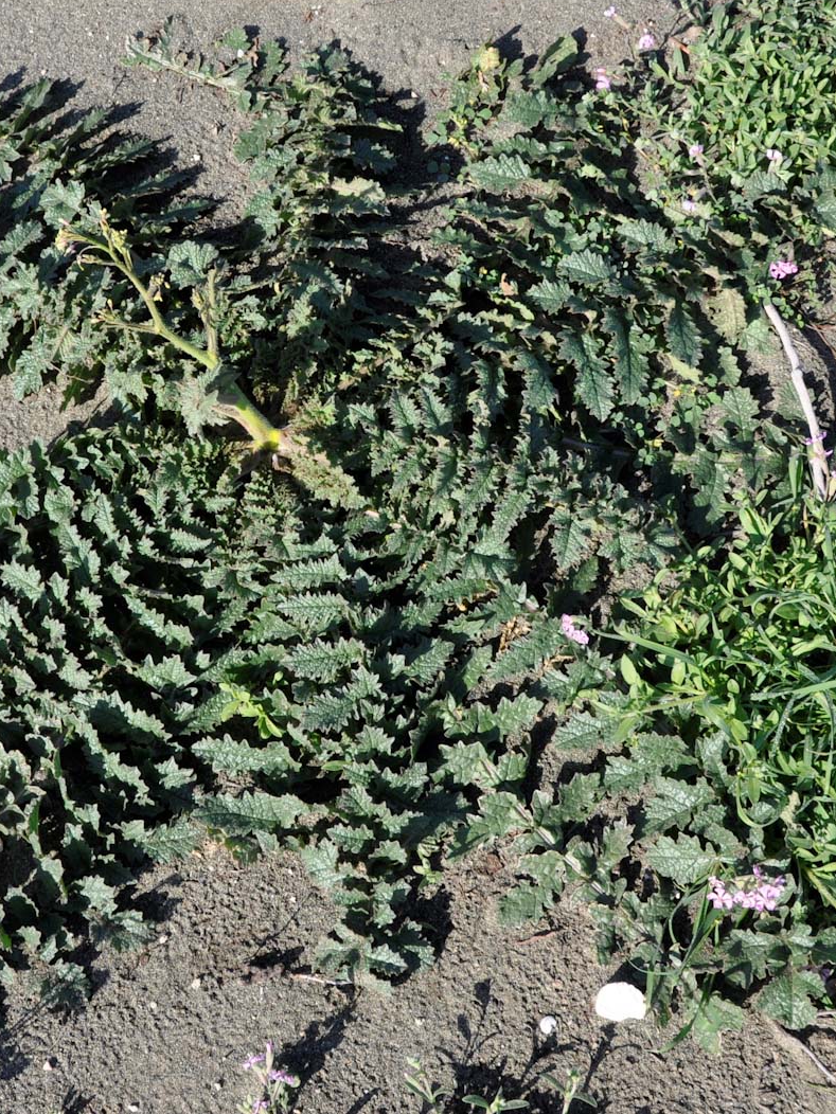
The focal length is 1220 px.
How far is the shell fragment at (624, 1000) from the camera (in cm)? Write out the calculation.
Edges: (593, 1005), (648, 1005)
True size ≈ 12.5 cm
Size in pixels = 648 - 593 = 55 px
Distance from the camera = focal length * true size / size in pixels = 1220 * 12.5 / 55 = 277.3 cm
